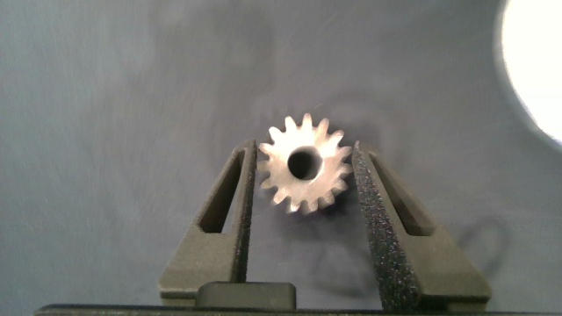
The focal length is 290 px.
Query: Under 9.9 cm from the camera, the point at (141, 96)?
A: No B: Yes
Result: A
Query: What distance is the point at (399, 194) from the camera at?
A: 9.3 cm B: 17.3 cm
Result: A
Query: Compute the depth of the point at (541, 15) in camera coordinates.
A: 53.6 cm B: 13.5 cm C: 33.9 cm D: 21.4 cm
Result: B
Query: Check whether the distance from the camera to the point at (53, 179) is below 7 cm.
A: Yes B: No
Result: B
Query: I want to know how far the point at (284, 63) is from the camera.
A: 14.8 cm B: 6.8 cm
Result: A
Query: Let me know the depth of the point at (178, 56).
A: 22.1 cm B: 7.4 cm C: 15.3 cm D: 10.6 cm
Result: C
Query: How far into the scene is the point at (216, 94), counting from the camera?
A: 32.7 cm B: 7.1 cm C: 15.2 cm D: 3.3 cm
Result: C
